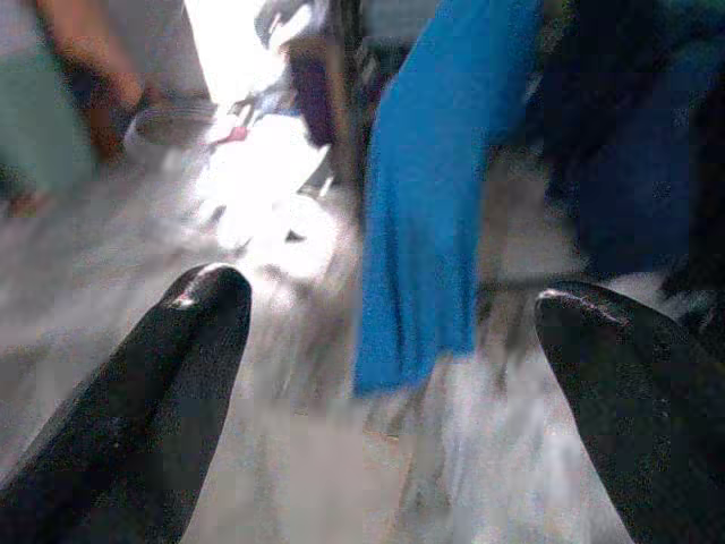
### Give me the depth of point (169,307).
7.7 cm.

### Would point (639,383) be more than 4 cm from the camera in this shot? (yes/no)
Yes.

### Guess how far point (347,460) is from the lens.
82.7 cm.

